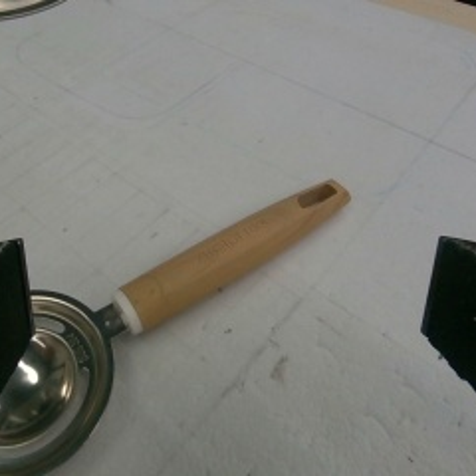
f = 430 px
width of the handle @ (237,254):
2.2 cm.
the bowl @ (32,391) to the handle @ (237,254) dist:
9.4 cm.
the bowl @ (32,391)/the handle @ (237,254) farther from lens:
The handle.
